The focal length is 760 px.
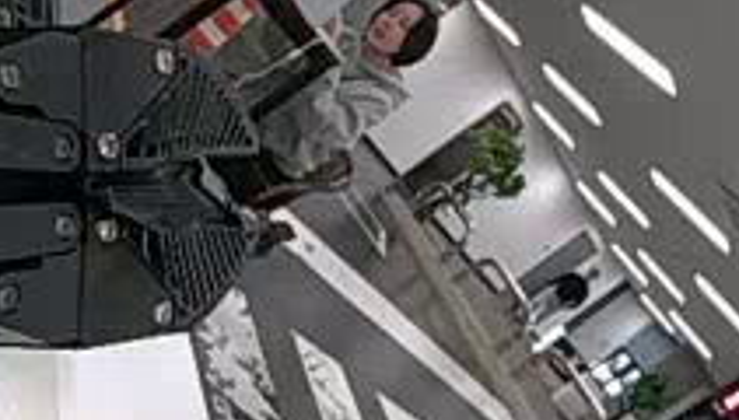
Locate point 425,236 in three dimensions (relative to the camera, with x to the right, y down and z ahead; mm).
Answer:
(606, 272, 7989)

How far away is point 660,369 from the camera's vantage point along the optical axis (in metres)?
7.60

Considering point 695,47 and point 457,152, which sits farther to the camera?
point 457,152

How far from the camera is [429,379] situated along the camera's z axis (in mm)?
5115

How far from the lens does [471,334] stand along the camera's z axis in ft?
24.30

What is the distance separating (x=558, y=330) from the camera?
7877 millimetres

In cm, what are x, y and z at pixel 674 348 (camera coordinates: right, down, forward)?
(318.8, 146.3, 763.3)

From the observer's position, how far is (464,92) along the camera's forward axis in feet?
26.30

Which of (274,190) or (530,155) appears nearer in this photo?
(274,190)

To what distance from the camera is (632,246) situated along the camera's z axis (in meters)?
7.90

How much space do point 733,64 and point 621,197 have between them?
367.2 cm

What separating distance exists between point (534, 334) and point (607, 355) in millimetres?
803

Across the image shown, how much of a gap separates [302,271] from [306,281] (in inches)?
2.38

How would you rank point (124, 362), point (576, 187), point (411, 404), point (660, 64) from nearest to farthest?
1. point (124, 362)
2. point (411, 404)
3. point (660, 64)
4. point (576, 187)

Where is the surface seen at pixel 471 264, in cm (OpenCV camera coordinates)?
(109.3, 57.5, 804.8)

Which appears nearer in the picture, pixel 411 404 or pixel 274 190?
pixel 274 190

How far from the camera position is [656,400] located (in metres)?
7.50

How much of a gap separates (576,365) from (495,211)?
1.82m

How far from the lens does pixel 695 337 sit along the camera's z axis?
7633 millimetres

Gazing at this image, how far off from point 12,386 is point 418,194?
25.242 feet

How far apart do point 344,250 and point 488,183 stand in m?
2.86

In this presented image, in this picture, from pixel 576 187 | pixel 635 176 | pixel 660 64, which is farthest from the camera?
pixel 576 187

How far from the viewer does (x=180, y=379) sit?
2.234ft
